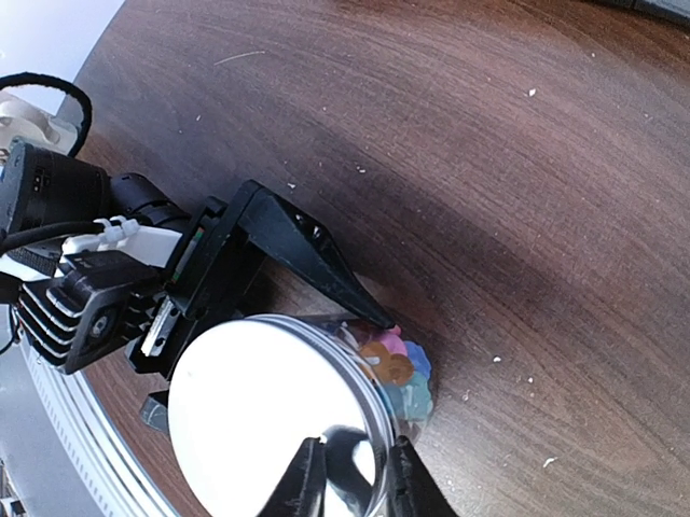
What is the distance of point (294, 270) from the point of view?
0.15 meters

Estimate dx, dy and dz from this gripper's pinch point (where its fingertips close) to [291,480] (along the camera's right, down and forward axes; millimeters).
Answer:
(-14, -6, -24)

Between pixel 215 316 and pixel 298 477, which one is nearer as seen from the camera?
pixel 298 477

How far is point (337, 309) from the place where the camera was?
20.7 centimetres

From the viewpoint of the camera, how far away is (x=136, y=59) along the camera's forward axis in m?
0.34

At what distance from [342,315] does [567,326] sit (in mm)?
115

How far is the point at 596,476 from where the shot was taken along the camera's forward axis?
14.2 cm

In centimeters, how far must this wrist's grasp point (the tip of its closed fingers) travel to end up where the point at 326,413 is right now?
1.4

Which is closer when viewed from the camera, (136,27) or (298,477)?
(298,477)

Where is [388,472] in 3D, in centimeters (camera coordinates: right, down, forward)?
(0.9, 5.2, 7.7)

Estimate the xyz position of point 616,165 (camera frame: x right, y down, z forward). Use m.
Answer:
(0.146, -0.050, 0.159)

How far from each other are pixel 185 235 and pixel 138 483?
27.3cm

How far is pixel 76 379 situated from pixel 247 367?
1.156 ft

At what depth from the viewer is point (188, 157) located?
0.27 m

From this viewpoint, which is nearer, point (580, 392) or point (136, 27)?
point (580, 392)

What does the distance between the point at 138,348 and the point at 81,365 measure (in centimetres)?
7.2

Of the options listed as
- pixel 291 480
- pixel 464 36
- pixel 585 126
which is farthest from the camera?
pixel 464 36

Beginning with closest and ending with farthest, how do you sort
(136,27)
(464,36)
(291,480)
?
(291,480) < (464,36) < (136,27)

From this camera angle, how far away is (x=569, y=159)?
170 millimetres

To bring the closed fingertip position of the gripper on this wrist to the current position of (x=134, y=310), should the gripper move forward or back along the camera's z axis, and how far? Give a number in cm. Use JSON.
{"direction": "forward", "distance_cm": 2.5}

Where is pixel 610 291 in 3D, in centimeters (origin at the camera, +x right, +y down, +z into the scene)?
(13.4, 1.8, 15.5)

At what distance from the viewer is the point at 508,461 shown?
0.16 metres

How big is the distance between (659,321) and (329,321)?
0.17m

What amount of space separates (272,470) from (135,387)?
236mm

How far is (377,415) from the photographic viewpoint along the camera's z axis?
0.10 m

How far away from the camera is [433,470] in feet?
0.58

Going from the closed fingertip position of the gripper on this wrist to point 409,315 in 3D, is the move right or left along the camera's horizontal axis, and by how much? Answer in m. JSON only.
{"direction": "right", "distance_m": 0.030}
